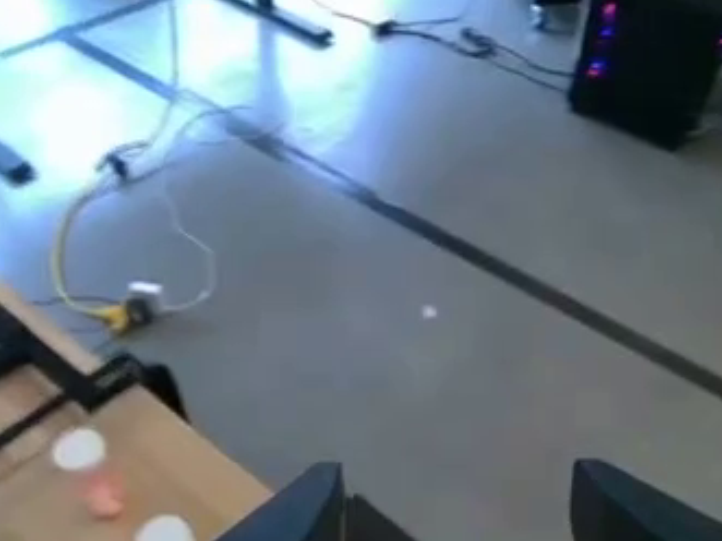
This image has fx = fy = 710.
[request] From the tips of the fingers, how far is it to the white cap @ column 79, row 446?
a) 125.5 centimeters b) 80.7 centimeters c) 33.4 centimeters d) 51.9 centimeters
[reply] c) 33.4 centimeters
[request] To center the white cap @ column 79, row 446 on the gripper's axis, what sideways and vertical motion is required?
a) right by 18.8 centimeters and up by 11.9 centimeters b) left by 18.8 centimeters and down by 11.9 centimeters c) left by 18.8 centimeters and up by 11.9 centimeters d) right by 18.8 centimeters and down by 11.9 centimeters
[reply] b) left by 18.8 centimeters and down by 11.9 centimeters
